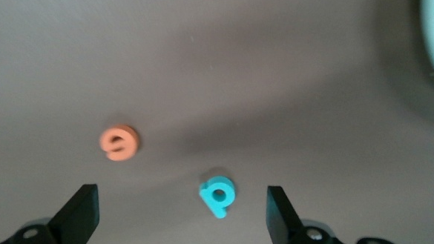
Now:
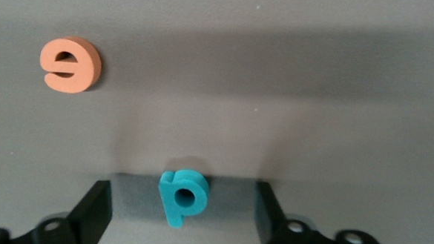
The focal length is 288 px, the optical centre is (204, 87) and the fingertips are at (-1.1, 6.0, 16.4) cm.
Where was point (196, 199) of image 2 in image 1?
[227, 194]
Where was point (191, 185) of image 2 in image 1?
[221, 186]
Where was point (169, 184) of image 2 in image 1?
[206, 190]
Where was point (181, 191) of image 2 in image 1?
[216, 191]
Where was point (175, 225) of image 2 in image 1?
[220, 215]
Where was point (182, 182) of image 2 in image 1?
[214, 186]
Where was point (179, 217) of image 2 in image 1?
[221, 209]
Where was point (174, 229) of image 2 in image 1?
[222, 220]
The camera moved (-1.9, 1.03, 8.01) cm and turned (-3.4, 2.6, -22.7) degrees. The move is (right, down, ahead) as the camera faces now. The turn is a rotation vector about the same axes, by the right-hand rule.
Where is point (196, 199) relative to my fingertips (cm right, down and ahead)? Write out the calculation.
In image 1: (227, 194)
Lens distortion: small
Corrected for the turn = (227, 194) rotated by (3.4, -2.6, 22.7) degrees = (175, 173)
Shift in y = 173 − 199 = -26 px
Pixels from centre = 173 − 87 = 86 px
Depth = (focal length × move down − pixels from centre × move ahead) / shift = (288 × 1.03 − 86 × 8.01) / (-26) = (296.64 − 688.86) / (-26) = -392.22 / (-26) = 15.1 cm
Right of the camera = (x − centre x) × depth / focal length = (196 − 204) × 15.1 / 288 = -0.4 cm
Down from the camera = (y − centre y) × depth / focal length = (199 − 87) × 15.1 / 288 = 5.9 cm
Offset = (right, down, depth) − fingertips = (-0.4, 5.9, 15.1) − (-1.1, 6.0, 16.4) = (0.7, -0.1, -1.3) cm
Between the fingers? yes
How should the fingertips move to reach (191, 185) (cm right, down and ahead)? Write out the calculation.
In image 1: (221, 186)
Lens distortion: small
Corrected for the turn = (221, 186) rotated by (3.4, -2.6, 22.7) degrees = (173, 164)
Shift in y = 164 − 185 = -21 px
Pixels from centre = 164 − 87 = 77 px
Depth = (focal length × move down − pixels from centre × move ahead) / shift = (288 × 1.03 − 77 × 8.01) / (-21) = (296.64 − 616.77) / (-21) = -320.13 / (-21) = 15.2 cm
Right of the camera = (x − centre x) × depth / focal length = (191 − 204) × 15.2 / 288 = -0.7 cm
Down from the camera = (y − centre y) × depth / focal length = (185 − 87) × 15.2 / 288 = 5.2 cm
Offset = (right, down, depth) − fingertips = (-0.7, 5.2, 15.2) − (-1.1, 6.0, 16.4) = (0.4, -0.8, -1.2) cm
Between the fingers? yes
